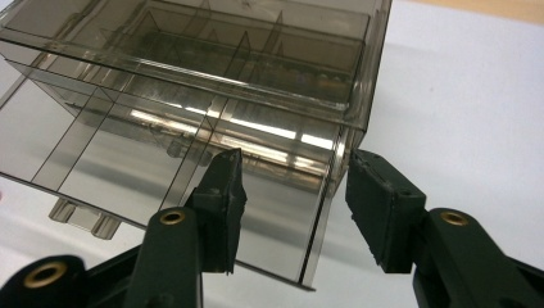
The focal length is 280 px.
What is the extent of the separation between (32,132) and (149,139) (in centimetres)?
12.3

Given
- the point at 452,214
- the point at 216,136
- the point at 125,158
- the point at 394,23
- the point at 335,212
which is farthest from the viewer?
the point at 394,23

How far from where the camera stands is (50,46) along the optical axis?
6.31 inches

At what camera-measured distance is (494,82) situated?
267 mm

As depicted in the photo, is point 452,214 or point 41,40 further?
point 41,40

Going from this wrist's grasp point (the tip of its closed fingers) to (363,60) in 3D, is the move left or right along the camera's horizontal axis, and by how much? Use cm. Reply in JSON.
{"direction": "right", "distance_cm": 4.0}

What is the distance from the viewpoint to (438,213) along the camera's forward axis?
70 millimetres

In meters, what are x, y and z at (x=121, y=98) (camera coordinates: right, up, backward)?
(-0.101, 0.037, -0.187)

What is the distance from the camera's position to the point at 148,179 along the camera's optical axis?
235 mm

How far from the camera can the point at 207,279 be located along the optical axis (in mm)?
199

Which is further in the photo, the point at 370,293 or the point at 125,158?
the point at 125,158

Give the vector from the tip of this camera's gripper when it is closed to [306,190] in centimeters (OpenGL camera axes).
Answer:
(1.8, -2.3, -10.8)

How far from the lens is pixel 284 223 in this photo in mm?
214

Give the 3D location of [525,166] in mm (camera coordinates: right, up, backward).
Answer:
(209, -10, -228)

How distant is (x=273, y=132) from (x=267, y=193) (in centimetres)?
7.7

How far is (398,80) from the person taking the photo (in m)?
0.272

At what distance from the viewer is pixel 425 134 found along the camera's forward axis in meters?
0.244

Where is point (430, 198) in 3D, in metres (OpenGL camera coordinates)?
(0.125, -0.035, -0.219)

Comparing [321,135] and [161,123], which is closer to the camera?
[321,135]

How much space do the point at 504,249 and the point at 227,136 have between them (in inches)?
8.41

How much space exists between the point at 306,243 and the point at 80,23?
9.63 inches

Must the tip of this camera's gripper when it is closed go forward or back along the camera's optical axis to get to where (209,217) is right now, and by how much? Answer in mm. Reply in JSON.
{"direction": "back", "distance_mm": 39}

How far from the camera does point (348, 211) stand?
217 millimetres

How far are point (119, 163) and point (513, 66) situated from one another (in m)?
0.387

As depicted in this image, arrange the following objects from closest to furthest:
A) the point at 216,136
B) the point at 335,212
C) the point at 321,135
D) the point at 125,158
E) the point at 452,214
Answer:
the point at 452,214
the point at 321,135
the point at 216,136
the point at 335,212
the point at 125,158

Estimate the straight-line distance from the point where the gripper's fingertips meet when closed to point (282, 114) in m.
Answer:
0.041

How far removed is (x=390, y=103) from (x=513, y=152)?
107 millimetres
